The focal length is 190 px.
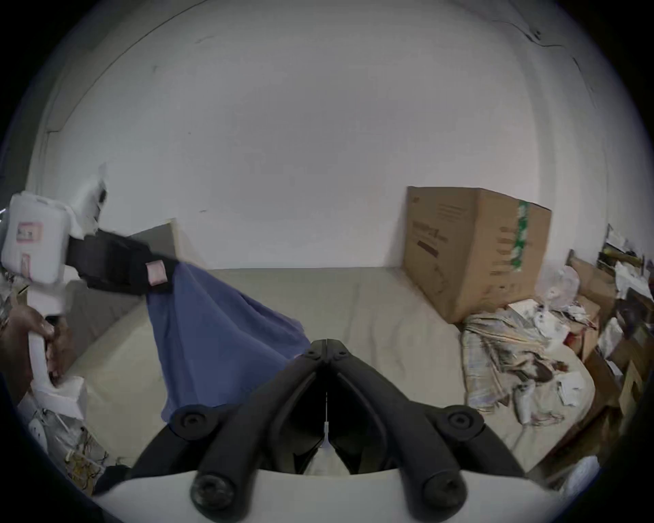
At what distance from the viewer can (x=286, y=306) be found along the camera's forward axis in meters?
0.763

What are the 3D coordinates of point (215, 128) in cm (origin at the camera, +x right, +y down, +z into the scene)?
(-67.5, -81.3, 86.4)

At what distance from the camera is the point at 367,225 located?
1.082 meters

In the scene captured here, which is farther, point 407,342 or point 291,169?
point 291,169

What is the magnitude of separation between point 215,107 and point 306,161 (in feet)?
2.406

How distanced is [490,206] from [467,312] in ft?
1.295

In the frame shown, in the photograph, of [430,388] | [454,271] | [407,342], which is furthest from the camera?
[454,271]

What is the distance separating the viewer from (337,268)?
3.748 feet

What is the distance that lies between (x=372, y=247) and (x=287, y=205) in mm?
553

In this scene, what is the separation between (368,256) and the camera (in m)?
1.147

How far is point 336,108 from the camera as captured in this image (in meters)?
0.845

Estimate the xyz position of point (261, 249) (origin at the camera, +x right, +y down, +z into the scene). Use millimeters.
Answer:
(-399, -74, 1134)

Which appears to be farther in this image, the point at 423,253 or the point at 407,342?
the point at 423,253

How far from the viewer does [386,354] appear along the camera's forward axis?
0.503 meters

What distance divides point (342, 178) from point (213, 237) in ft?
2.879

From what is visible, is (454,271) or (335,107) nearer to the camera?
(454,271)

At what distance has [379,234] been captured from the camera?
1101 millimetres

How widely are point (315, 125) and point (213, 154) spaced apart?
2.073 feet

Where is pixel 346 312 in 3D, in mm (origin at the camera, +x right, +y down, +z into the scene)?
(75, 192, 722)

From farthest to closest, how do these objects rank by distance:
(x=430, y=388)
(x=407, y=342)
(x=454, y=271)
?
(x=454, y=271), (x=407, y=342), (x=430, y=388)

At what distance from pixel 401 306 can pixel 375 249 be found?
1.525ft

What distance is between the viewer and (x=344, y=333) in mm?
604

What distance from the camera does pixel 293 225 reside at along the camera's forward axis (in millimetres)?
1085
